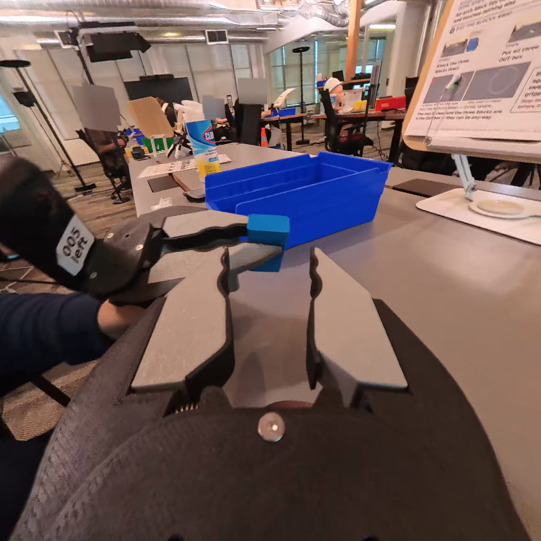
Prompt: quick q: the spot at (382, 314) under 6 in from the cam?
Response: Yes.

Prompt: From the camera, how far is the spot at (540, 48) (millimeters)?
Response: 277 mm.

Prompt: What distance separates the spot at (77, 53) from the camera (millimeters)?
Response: 1179 mm.

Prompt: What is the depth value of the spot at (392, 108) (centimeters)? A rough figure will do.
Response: 246 cm.

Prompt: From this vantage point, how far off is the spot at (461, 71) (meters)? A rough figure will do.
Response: 0.35 m.

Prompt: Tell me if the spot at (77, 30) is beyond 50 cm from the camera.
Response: Yes.

